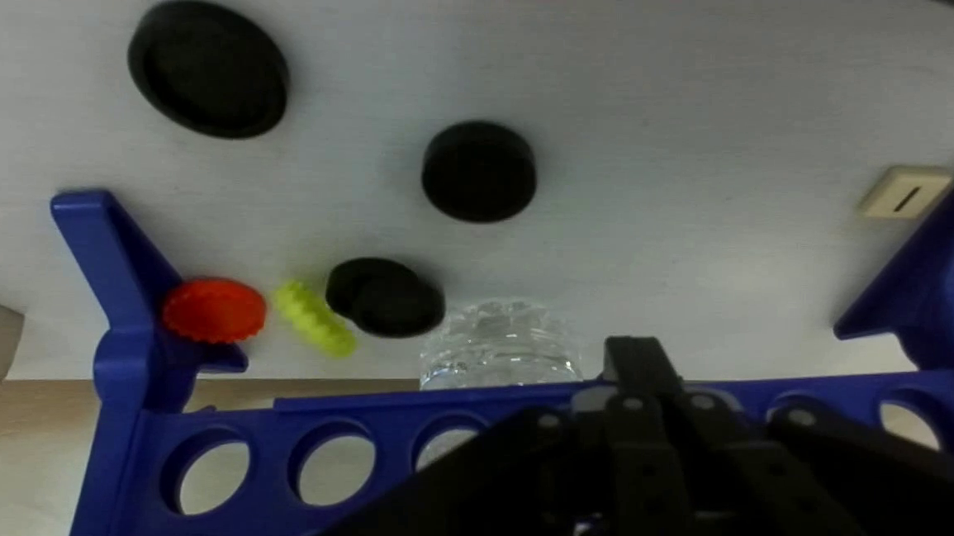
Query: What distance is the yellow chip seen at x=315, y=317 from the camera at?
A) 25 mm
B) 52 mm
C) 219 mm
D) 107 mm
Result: C) 219 mm
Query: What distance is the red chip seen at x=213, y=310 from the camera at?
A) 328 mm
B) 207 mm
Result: B) 207 mm
